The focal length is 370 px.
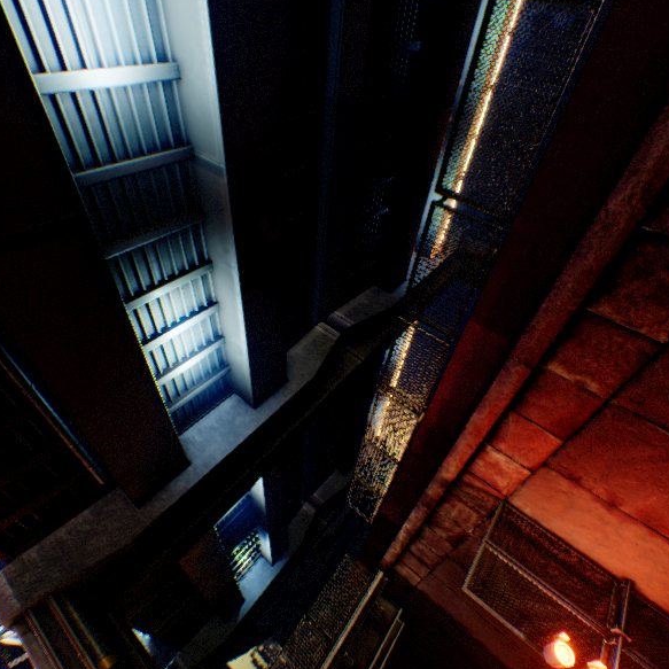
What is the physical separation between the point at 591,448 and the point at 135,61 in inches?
454

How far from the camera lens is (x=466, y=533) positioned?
9.78m

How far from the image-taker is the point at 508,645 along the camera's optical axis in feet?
38.5

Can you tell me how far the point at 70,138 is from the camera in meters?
7.43

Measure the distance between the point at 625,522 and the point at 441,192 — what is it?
21.3ft

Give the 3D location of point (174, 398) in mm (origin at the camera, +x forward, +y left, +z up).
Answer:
(14249, 6168, -2465)

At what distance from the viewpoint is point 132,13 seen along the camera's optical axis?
23.7 ft

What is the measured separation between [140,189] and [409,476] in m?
10.4

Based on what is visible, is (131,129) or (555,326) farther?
(131,129)

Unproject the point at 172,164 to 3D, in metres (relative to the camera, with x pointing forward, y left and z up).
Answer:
(9.09, 4.06, 4.26)

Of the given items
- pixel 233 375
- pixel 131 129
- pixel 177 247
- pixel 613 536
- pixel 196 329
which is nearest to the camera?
pixel 613 536

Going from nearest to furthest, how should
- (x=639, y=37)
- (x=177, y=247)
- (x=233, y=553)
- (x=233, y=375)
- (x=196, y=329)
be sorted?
(x=639, y=37)
(x=177, y=247)
(x=196, y=329)
(x=233, y=375)
(x=233, y=553)

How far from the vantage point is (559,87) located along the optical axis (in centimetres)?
409

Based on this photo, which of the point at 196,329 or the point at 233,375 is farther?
the point at 233,375

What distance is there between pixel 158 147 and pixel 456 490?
11.1 meters

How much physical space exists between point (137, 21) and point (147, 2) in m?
0.43

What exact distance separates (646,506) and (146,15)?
1294 centimetres

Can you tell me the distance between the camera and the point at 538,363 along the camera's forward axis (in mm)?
5812

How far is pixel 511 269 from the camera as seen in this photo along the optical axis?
18.0 ft

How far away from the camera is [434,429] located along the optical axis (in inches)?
341

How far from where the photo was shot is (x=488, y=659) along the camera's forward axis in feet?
43.6

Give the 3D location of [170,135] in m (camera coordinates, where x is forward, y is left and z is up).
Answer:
(8.96, 4.07, 4.91)

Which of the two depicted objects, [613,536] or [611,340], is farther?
[613,536]
